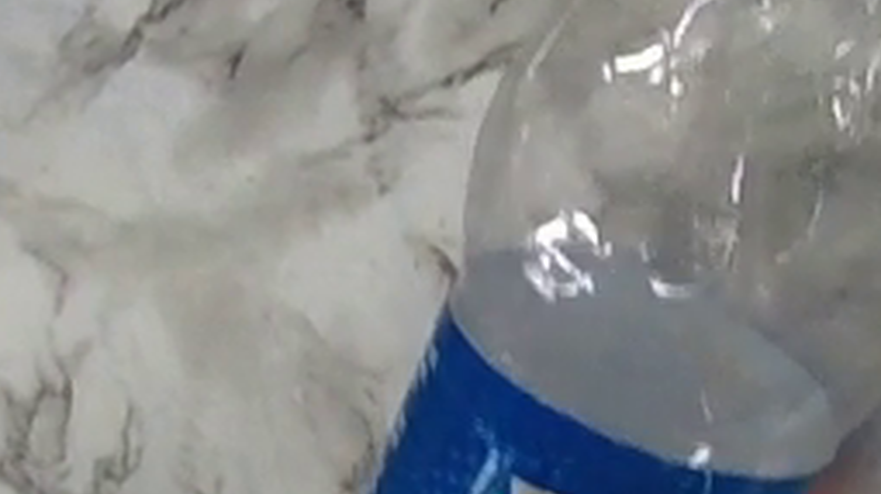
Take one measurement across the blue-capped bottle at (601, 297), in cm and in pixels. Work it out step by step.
Physical size: about 5.9 cm
Endpoints: (468, 203), (832, 459)
Apparent size = sqrt((832 - 468)^2 + (459 - 203)^2) = 445 px
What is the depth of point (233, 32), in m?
0.263
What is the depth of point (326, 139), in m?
0.256
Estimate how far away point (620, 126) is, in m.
0.163
